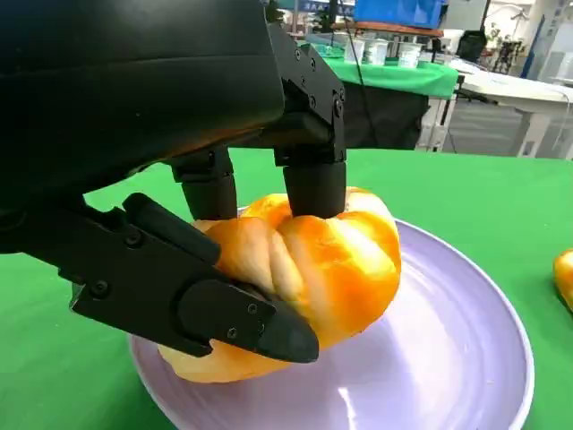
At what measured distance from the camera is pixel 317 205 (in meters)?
0.14

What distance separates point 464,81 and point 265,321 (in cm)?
103.9

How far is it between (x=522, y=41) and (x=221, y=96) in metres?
5.07

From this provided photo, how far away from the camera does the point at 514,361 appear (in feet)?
0.53

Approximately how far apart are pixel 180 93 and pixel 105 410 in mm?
139

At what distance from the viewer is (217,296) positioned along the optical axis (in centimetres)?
9.0

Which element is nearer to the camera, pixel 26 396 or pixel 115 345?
pixel 26 396

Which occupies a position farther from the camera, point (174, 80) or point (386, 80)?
point (386, 80)

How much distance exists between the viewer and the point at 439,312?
0.21 m

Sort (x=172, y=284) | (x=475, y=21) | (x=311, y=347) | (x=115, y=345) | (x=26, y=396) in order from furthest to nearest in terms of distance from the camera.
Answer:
(x=475, y=21), (x=115, y=345), (x=26, y=396), (x=311, y=347), (x=172, y=284)

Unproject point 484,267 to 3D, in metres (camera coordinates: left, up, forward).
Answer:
(-0.143, -0.038, 0.259)

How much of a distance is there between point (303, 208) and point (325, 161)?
20mm

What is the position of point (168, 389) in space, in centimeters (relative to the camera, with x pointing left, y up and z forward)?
(4.8, -6.8, 13.7)

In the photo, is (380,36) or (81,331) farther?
(380,36)

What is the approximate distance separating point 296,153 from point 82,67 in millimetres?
87

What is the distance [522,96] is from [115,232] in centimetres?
122.1

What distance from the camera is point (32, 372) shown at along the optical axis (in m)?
0.15

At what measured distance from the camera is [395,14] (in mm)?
915

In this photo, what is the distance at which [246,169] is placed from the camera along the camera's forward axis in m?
0.40

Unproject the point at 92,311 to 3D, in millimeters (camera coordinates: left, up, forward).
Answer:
(44, -21, 77)

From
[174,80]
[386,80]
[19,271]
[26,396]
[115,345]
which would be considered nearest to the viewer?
[174,80]

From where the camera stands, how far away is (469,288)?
20.7 centimetres

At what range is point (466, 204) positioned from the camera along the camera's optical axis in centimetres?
36.2
